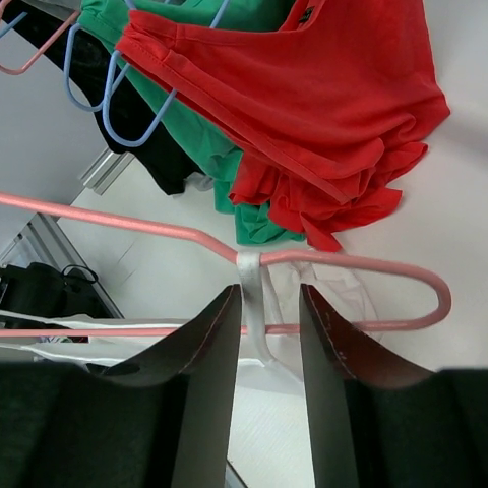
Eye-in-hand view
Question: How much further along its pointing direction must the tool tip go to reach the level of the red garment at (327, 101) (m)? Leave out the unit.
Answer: 0.289

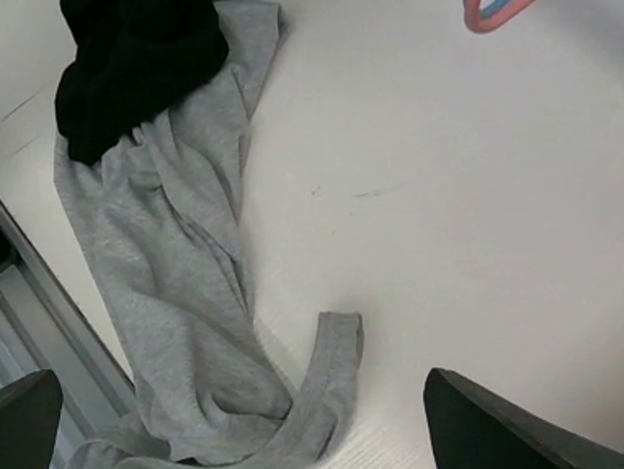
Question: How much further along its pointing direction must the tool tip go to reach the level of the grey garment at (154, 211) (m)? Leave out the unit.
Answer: 0.300

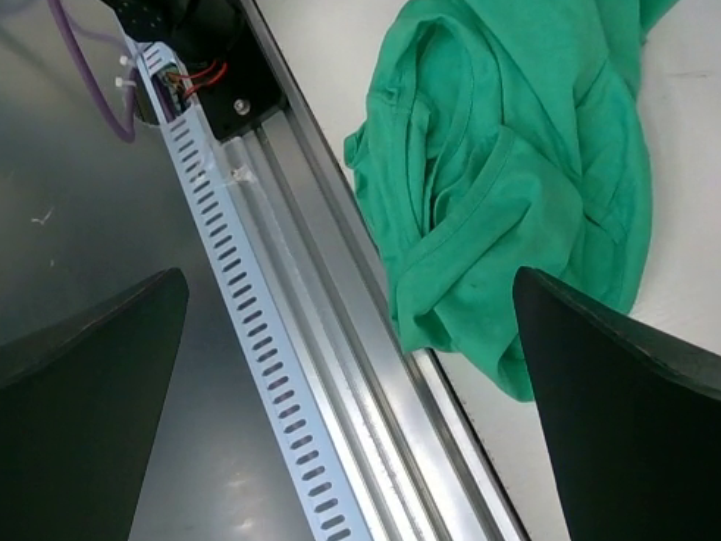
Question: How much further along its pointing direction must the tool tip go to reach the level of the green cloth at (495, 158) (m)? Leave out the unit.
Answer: 0.167

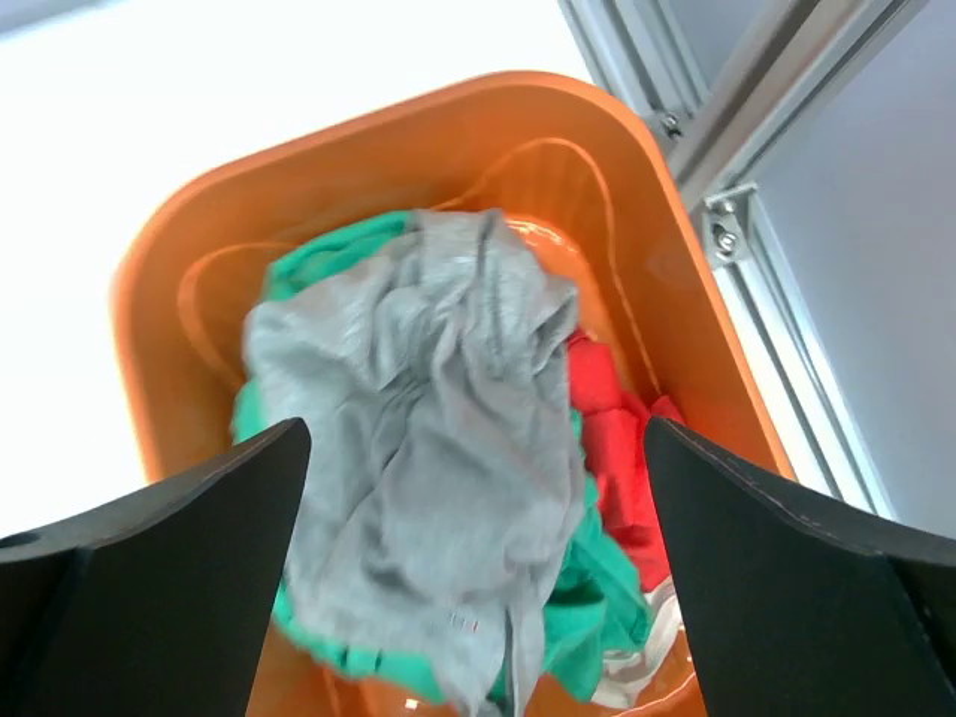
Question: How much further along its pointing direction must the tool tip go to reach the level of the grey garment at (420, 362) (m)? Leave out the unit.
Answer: 0.108

